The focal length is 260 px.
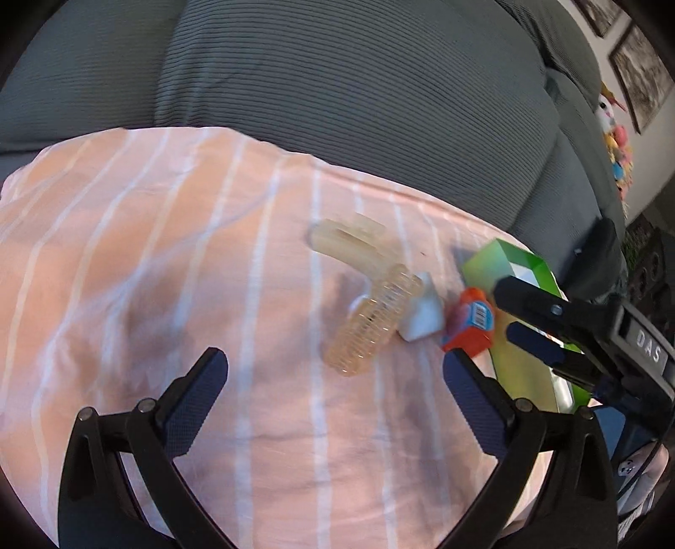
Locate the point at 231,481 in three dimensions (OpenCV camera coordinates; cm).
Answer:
(-6.6, 12.8, 11.4)

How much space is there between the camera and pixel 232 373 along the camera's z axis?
0.160 m

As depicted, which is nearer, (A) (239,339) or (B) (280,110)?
(A) (239,339)

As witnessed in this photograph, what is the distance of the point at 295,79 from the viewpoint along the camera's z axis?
228 millimetres

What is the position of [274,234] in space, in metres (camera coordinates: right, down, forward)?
(-0.060, -0.041, 0.242)

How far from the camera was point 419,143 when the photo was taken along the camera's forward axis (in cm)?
29.7

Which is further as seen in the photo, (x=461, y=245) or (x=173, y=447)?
(x=461, y=245)

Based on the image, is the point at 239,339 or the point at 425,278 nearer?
the point at 239,339

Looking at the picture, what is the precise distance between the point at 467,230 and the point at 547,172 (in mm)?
286

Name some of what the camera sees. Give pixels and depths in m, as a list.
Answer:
- orange bottle [471,325]: 0.214 m
- peach striped cloth [127,261]: 0.149 m
- translucent hair clip [350,248]: 0.256 m

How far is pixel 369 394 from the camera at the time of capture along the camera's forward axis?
0.192 metres

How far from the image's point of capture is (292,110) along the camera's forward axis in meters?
0.253

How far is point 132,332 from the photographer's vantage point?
13.3 cm

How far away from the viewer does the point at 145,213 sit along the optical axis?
0.173m

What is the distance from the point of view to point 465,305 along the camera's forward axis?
9.66 inches

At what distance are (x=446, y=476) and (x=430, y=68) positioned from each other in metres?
0.441

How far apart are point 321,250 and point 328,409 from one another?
14.6 cm

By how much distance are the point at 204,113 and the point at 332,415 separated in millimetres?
340
